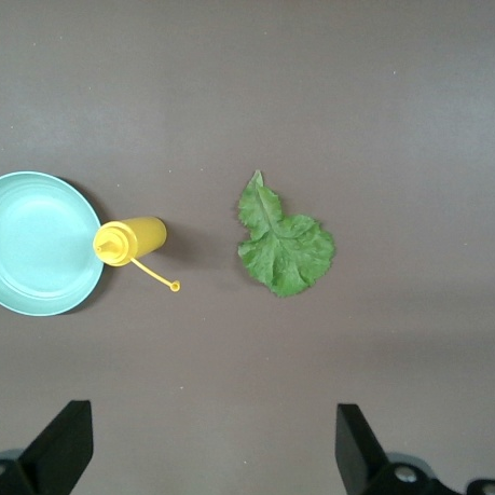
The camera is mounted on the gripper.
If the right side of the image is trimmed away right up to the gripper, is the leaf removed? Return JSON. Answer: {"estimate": "yes"}
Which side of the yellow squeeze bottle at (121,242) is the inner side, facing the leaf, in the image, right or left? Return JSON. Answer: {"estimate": "right"}
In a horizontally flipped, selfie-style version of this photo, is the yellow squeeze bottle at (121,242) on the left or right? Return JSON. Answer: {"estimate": "right"}
